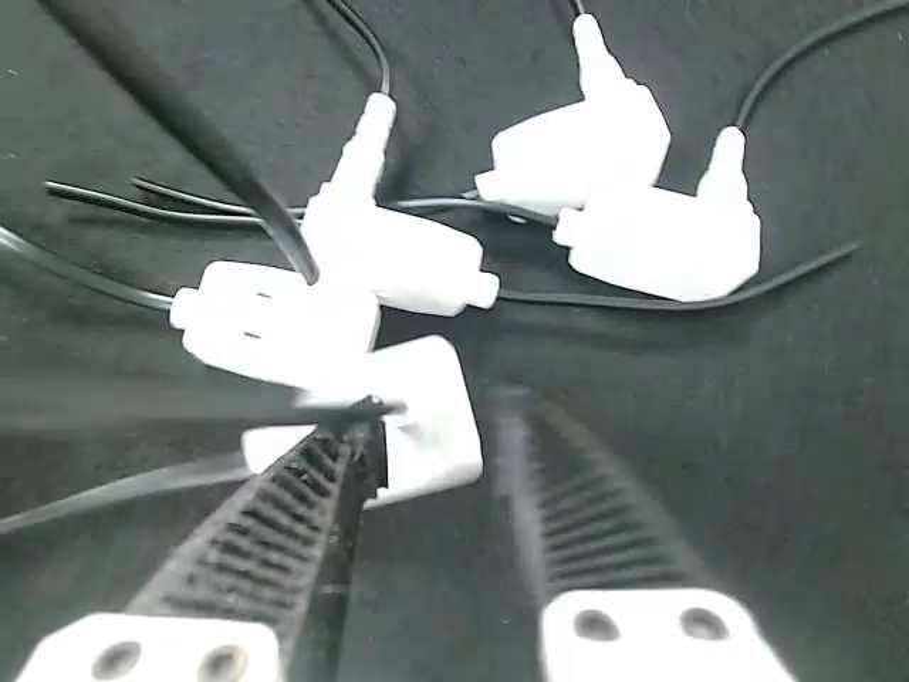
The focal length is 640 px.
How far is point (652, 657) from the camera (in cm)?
7.3
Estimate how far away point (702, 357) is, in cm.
20.2
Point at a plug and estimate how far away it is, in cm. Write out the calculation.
Position in the image: (604, 141)
Endpoints: (545, 112), (649, 184)
Size in the image = sqrt((649 - 545)**2 + (184 - 112)**2) = 126 px
True size ~ 3.8 cm
Depth = focal length * true size / size in the image = 640 * 3.8 / 126 = 19.3 cm
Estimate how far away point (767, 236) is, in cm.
21.5
